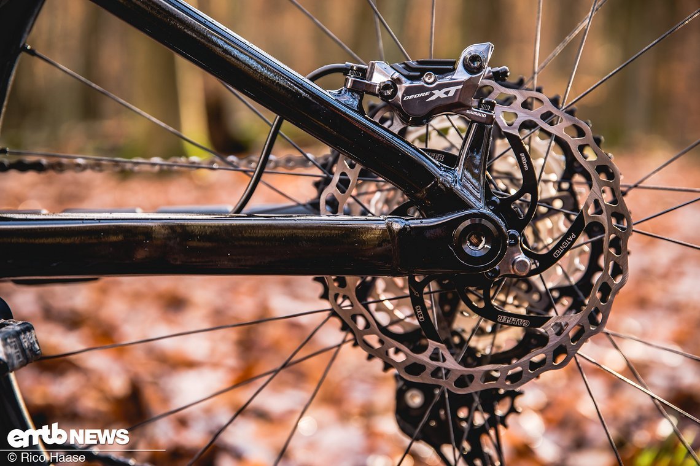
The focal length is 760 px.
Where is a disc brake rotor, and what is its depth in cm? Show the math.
Location: (498, 296)
Edge pixels: (393, 366), (597, 141)
Span in pixels = sqrt((597 - 393)^2 + (366 - 141)^2) = 304 px
Actual span: about 19.6 cm
Depth = focal length * actual span / span in pixels = 760 * 19.6 / 304 = 49.0 cm
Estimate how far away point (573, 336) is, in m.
0.470
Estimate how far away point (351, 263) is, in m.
0.436
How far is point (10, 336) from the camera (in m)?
0.425
